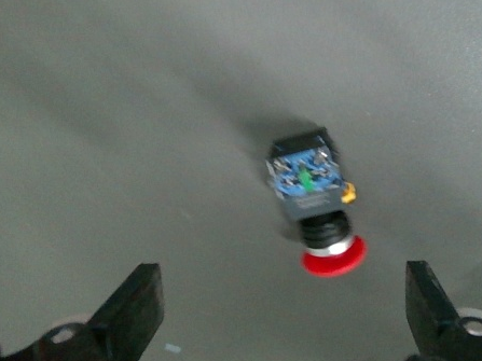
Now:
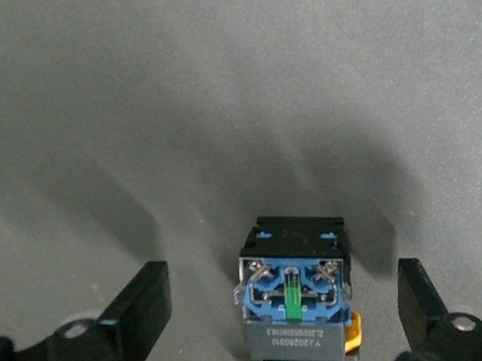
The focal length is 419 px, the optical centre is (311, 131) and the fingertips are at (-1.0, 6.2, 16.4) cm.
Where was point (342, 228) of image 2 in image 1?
[324, 132]
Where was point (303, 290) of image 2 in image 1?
[310, 172]
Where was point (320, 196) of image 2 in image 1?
[306, 116]
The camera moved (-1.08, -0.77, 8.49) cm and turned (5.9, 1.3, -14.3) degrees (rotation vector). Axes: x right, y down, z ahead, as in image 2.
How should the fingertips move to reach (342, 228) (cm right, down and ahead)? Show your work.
Same point in image 1: (324, 132)
Lens distortion: small
Corrected for the turn = (324, 132) rotated by (-5.9, -1.3, 14.3) degrees = (309, 177)
Shift in y = 177 − 228 = -51 px
Pixels from centre = 177 − 131 = 46 px
Depth = (focal length × move down − pixels from centre × move ahead) / shift = (419 × (-0.77) − 46 × 8.49) / (-51) = (-322.63 − 390.54) / (-51) = -713.17 / (-51) = 14.0 cm
Right of the camera = (x − centre x) × depth / focal length = (342 − 311) × 14.0 / 419 = 1.0 cm
Down from the camera = (y − centre y) × depth / focal length = (228 − 131) × 14.0 / 419 = 3.2 cm
Offset = (right, down, depth) − fingertips = (1.0, 3.2, 14.0) − (-1.0, 6.2, 16.4) = (2.0, -3.0, -2.4) cm
If I closed now, would that point be between the fingertips? no
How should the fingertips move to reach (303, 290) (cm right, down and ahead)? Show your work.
Same point in image 1: (310, 172)
Lens distortion: small
Corrected for the turn = (310, 172) rotated by (-5.9, -1.3, 14.3) degrees = (285, 213)
Shift in y = 213 − 290 = -77 px
Pixels from centre = 213 − 131 = 82 px
Depth = (focal length × move down − pixels from centre × move ahead) / shift = (419 × (-0.77) − 82 × 8.49) / (-77) = (-322.63 − 696.18) / (-77) = -1018.81 / (-77) = 13.2 cm
Right of the camera = (x − centre x) × depth / focal length = (303 − 311) × 13.2 / 419 = -0.3 cm
Down from the camera = (y − centre y) × depth / focal length = (290 − 131) × 13.2 / 419 = 5.0 cm
Offset = (right, down, depth) − fingertips = (-0.3, 5.0, 13.2) − (-1.0, 6.2, 16.4) = (0.7, -1.2, -3.2) cm
If I closed now, would that point be between the fingertips? maybe
